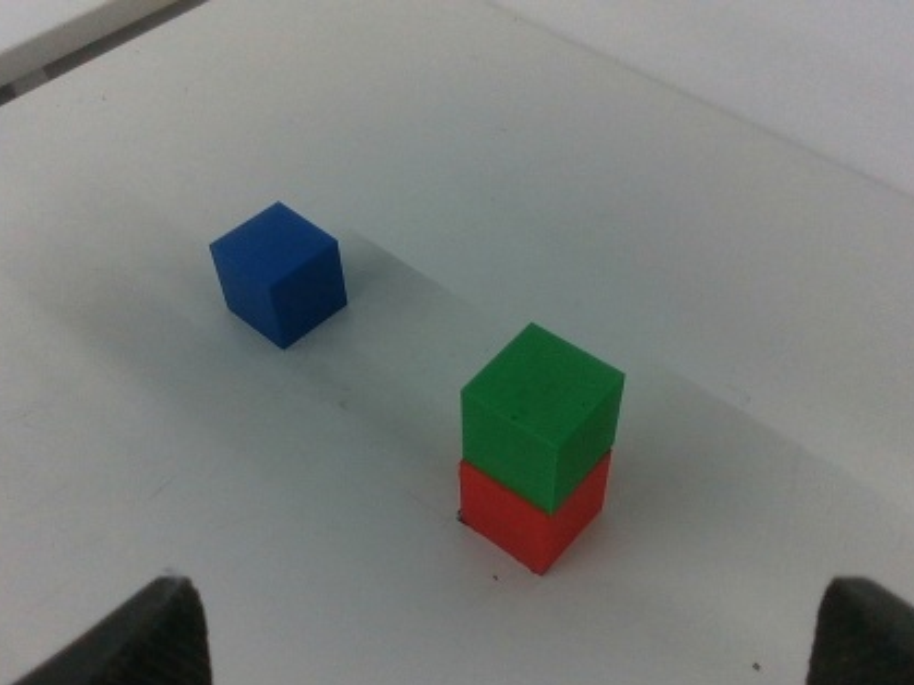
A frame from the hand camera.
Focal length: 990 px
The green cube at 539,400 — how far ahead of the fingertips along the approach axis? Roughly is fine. 27 centimeters
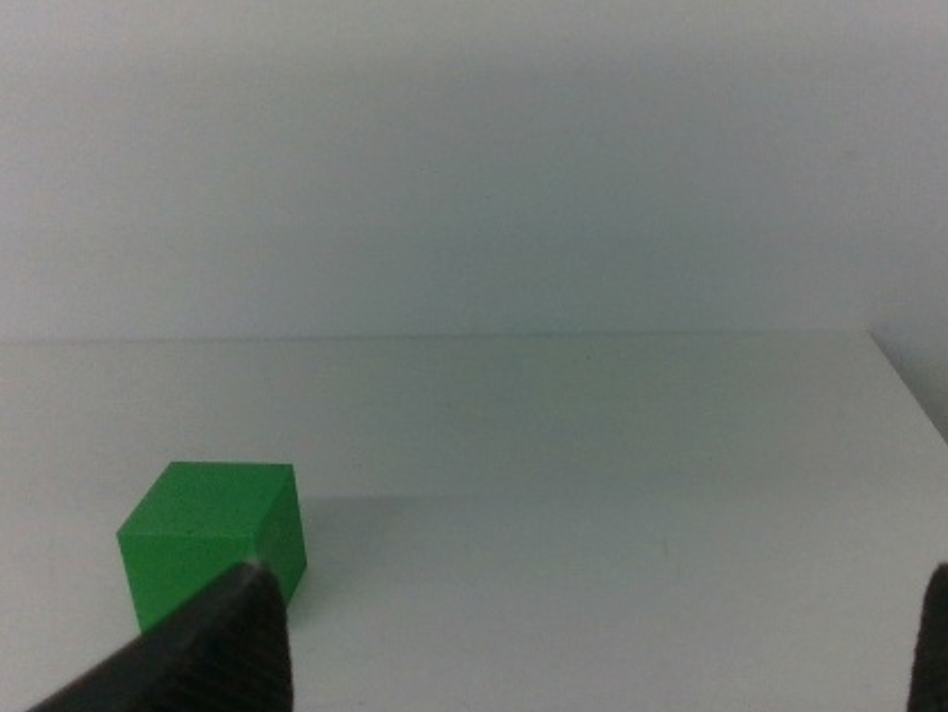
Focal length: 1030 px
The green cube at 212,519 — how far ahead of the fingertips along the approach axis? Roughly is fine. 24 centimeters
